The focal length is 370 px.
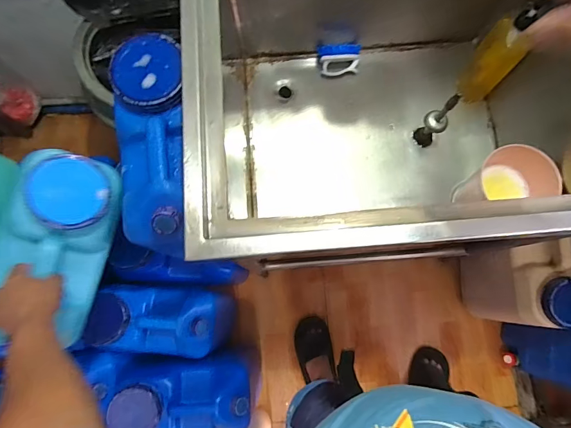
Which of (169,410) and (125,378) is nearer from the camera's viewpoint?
(169,410)

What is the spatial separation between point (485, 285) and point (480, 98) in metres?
0.552

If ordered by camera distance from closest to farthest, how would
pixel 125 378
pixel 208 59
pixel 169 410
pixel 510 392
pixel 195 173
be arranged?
pixel 195 173
pixel 208 59
pixel 169 410
pixel 125 378
pixel 510 392

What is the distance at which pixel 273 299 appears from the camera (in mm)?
1333

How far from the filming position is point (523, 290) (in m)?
0.965

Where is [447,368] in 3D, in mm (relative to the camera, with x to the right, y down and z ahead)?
(562, 537, 1289)

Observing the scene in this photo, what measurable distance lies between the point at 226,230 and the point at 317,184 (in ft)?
1.583

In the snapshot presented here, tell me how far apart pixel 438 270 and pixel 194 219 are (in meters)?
1.109

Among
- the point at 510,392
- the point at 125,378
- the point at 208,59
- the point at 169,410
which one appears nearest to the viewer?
the point at 208,59

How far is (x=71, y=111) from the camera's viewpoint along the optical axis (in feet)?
4.949

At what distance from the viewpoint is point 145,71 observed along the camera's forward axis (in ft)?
1.888

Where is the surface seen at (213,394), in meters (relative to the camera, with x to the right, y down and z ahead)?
(-0.176, 0.443, 0.909)

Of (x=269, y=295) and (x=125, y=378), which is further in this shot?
(x=269, y=295)

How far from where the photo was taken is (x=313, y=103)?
99.4 cm

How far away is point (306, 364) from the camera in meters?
1.239

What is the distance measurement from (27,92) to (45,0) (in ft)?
1.470

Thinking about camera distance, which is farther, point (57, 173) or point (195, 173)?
point (57, 173)

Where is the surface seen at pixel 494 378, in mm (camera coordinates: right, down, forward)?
(720, 567, 1280)

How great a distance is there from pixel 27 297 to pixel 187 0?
0.477 metres

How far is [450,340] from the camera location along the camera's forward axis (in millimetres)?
1313

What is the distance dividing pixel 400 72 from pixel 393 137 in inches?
6.78

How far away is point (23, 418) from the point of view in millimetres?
334

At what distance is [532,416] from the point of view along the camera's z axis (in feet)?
4.128
